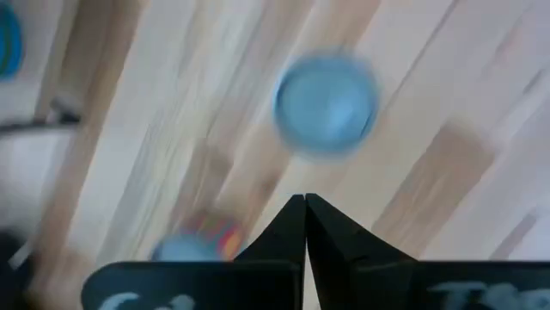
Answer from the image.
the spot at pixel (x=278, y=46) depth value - 0.222 meters
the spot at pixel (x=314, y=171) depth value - 0.236 meters
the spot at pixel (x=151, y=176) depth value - 0.268 meters
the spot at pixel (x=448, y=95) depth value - 0.206 meters
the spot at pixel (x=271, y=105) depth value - 0.233 meters
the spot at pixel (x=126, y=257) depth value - 0.292 meters
